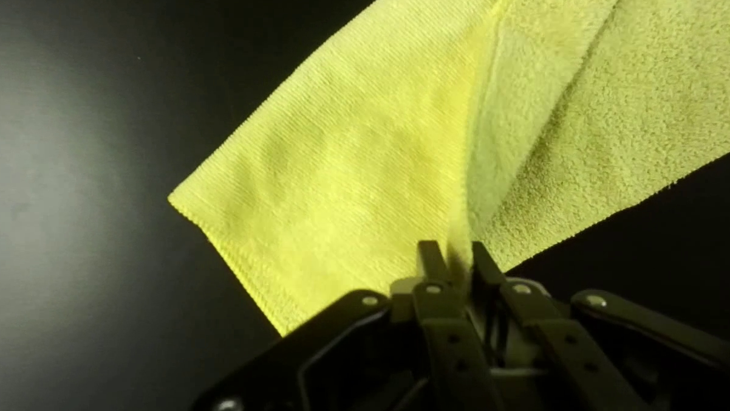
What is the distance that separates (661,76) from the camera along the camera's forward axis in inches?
9.37

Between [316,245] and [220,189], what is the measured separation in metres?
0.058

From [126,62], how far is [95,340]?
0.153 m

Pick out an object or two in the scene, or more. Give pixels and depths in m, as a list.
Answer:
- black conference table (61, 231): 0.238 m
- yellow-green towel (345, 171): 0.233 m

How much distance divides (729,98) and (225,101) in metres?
0.272

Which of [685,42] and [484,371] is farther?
[685,42]

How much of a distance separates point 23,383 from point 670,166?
387 mm

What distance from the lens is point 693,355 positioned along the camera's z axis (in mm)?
96

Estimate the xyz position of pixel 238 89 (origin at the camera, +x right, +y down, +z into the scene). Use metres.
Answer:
(-0.064, -0.058, 0.227)

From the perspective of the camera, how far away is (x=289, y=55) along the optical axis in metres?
0.225

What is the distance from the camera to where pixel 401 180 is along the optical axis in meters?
0.234

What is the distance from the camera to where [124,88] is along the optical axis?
0.736ft

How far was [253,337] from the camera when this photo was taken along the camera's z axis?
0.842ft

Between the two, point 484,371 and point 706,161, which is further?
point 706,161

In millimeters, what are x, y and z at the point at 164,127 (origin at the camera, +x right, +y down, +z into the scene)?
(-102, -39, 229)

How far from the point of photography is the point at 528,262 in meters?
0.257

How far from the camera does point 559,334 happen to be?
0.098 meters
